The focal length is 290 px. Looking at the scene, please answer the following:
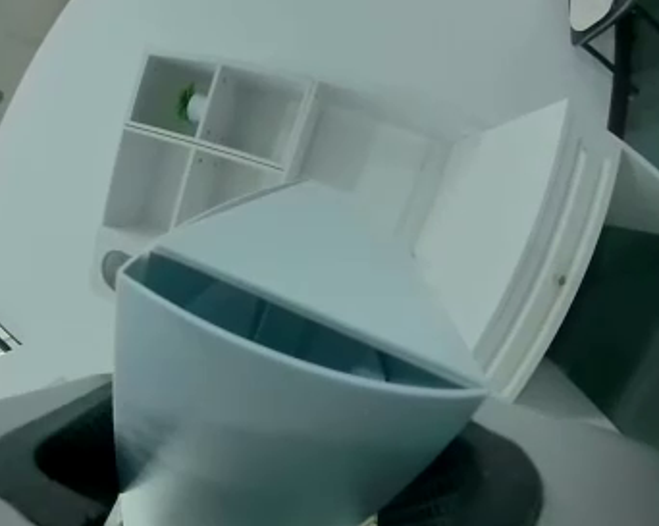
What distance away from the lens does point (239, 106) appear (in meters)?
0.995

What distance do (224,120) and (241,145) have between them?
127mm

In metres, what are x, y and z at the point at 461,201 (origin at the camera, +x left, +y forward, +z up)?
(-0.371, 0.802, 0.163)

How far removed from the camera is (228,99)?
0.884 meters

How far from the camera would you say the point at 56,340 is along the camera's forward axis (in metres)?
1.296

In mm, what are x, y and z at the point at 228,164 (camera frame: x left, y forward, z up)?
(384, 1042, 386)

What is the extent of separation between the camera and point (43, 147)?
1.026m

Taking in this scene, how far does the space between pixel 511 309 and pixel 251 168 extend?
3.054 feet

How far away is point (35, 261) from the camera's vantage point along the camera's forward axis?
1181 mm

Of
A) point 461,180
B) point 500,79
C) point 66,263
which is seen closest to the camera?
point 500,79

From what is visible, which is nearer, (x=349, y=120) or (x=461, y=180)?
(x=461, y=180)

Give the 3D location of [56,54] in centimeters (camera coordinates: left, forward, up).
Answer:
(145.1, 90.6, 117.5)

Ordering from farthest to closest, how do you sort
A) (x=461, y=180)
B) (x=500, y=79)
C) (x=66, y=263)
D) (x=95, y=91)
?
(x=66, y=263), (x=95, y=91), (x=461, y=180), (x=500, y=79)

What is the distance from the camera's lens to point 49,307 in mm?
1247

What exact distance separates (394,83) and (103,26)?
4.813ft

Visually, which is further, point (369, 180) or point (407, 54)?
point (369, 180)

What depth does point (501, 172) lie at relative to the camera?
0.626m

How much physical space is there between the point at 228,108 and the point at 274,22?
1.130ft

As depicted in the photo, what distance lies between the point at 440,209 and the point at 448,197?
4.9 centimetres

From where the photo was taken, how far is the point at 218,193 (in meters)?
1.069

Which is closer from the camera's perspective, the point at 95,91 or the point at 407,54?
the point at 407,54

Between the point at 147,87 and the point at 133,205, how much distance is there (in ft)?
1.596

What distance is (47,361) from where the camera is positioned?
135.0cm
